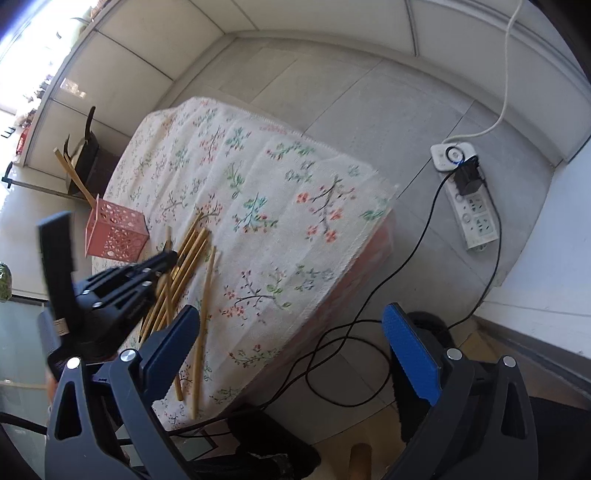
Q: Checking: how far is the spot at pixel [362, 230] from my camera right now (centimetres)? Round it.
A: I'd say 17 cm.
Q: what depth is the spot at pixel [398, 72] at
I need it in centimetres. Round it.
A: It's 44 cm away.
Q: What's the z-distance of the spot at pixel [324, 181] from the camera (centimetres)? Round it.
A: The spot at pixel [324, 181] sits about 20 cm away.
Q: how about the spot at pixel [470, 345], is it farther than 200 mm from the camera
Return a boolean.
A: True
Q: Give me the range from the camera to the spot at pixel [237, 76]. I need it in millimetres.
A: Around 756 mm.
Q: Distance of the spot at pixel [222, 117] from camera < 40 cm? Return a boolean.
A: True
